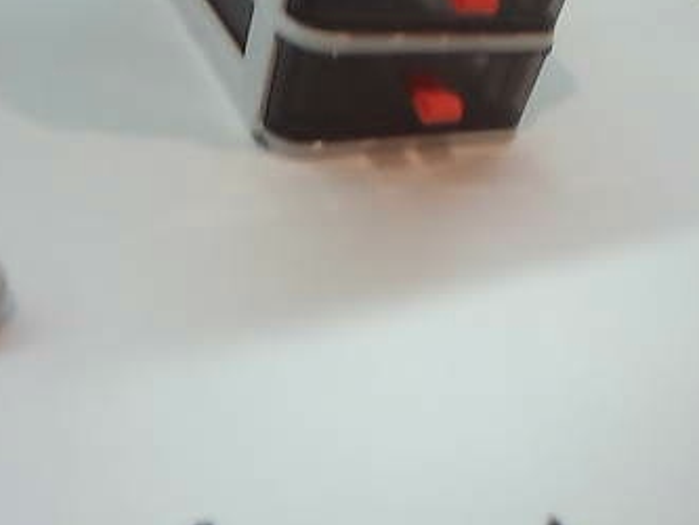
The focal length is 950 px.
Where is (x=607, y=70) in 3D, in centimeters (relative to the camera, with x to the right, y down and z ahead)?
(14.5, -10.8, 51.8)

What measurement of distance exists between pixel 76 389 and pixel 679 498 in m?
0.181

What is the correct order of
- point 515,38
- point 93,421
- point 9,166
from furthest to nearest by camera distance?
point 515,38 > point 9,166 > point 93,421

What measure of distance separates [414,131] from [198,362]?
0.508ft

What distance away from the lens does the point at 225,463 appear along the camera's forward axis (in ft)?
0.890

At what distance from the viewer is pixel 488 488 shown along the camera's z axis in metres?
0.282

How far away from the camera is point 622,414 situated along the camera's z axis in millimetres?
316

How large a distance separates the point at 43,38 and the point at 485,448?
25.3 cm

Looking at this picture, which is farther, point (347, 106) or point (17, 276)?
point (347, 106)

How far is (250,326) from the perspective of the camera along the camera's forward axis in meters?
0.311

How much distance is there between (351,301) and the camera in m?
0.330

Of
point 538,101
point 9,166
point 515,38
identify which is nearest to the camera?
point 9,166

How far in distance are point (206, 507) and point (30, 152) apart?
0.157m

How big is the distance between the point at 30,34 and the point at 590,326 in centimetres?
25.8

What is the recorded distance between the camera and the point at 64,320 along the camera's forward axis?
297 mm

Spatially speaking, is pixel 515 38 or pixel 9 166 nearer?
pixel 9 166

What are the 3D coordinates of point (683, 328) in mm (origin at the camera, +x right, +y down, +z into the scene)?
(128, 26, 357)

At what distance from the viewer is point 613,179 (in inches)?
16.90

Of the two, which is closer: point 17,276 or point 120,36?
point 17,276

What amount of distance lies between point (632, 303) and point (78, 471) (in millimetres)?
208

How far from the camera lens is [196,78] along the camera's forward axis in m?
0.412

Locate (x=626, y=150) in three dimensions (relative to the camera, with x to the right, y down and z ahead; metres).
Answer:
(0.135, -0.055, 0.453)

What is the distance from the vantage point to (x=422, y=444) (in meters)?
0.289
